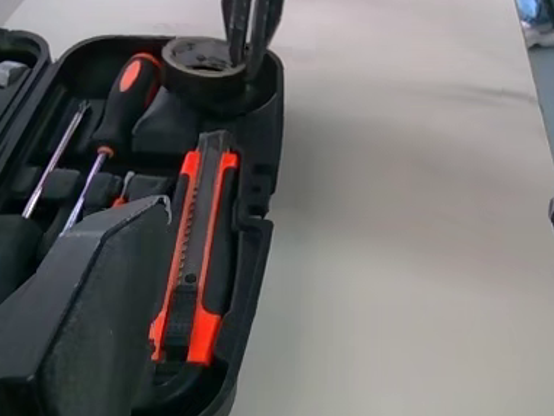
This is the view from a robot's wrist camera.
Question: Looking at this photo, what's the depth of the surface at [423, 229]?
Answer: 30 cm.

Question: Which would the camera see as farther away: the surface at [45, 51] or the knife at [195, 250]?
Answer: The surface at [45, 51].

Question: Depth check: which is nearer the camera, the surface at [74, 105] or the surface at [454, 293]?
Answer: The surface at [454, 293].

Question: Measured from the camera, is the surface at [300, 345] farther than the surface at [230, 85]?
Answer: No.

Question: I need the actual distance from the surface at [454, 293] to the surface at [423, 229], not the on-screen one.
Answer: 4 cm.

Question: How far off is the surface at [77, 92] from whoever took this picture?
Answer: 35 cm.

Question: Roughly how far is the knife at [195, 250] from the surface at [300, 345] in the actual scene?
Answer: 6 cm.

